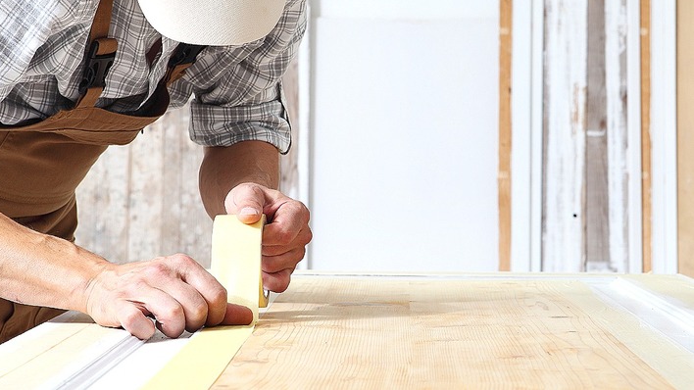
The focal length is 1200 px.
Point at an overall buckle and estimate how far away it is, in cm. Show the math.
Position in the image: (97, 66)
Endpoints: (82, 94), (109, 38)
Span in the image = sqrt((109 - 82)^2 + (94 - 38)^2) = 62 px
Actual span: about 6.5 cm
Depth = focal length * actual span / span in the image = 1200 * 6.5 / 62 = 125.8 cm
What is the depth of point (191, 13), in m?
1.135
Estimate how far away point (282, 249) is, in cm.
123.5
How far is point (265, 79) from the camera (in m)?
1.477
